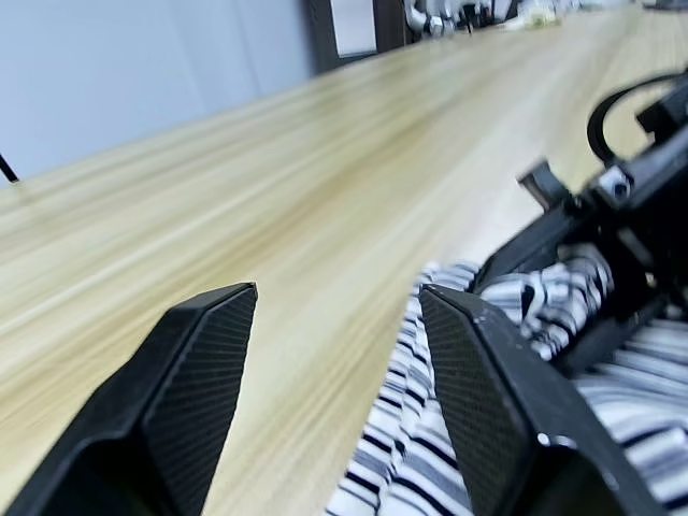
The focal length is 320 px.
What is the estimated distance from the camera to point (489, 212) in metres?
0.28

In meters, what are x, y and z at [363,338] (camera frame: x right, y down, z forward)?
(0.010, 0.037, 0.191)

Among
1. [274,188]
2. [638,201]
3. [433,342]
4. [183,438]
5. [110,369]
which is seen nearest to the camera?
[183,438]

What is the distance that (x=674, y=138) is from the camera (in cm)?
12.1

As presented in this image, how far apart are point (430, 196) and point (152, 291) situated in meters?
0.26

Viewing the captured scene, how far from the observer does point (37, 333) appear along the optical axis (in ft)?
0.77

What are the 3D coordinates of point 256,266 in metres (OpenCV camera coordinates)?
(-0.074, -0.008, 0.267)

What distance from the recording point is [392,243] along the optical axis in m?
0.27

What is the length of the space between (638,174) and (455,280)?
0.358 feet

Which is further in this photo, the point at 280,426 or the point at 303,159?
the point at 303,159

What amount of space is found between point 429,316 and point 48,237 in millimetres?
467

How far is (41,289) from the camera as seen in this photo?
0.931 feet

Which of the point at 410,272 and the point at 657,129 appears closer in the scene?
the point at 657,129

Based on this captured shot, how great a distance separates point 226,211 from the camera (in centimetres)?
36.5

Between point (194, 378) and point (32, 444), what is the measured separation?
0.583 ft

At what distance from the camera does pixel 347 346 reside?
0.19 metres

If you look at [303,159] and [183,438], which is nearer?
[183,438]

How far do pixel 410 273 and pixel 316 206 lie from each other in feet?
0.49

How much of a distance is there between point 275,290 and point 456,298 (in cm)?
17.5

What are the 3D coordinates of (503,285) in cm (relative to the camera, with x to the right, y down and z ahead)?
(6.1, 0.4, 12.6)

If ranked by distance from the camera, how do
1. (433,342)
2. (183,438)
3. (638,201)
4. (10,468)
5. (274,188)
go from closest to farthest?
1. (183,438)
2. (433,342)
3. (638,201)
4. (10,468)
5. (274,188)

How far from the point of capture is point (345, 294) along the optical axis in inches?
8.80

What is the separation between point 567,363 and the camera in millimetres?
129
